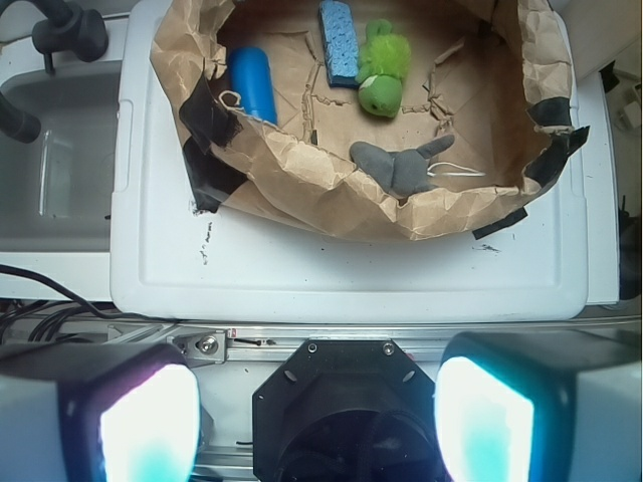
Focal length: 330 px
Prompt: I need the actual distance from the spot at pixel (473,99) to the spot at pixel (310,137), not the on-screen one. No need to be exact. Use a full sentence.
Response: From the spot at pixel (473,99) to the spot at pixel (310,137) it is 14 centimeters.

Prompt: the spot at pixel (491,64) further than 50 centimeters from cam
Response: No

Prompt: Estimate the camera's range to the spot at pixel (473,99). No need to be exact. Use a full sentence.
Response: The camera sees the spot at pixel (473,99) at a depth of 28 centimeters.

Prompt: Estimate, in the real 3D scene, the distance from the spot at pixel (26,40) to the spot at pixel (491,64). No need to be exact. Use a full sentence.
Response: The segment joining the spot at pixel (26,40) and the spot at pixel (491,64) has a length of 46 centimeters.

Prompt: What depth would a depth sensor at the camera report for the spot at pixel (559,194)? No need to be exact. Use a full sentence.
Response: From where the picture was taken, the spot at pixel (559,194) is about 28 centimeters away.

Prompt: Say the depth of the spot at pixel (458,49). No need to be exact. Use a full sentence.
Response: The range from the camera to the spot at pixel (458,49) is 28 centimeters.

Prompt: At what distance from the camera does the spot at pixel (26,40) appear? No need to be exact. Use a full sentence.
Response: The z-distance from the camera to the spot at pixel (26,40) is 31 centimeters.

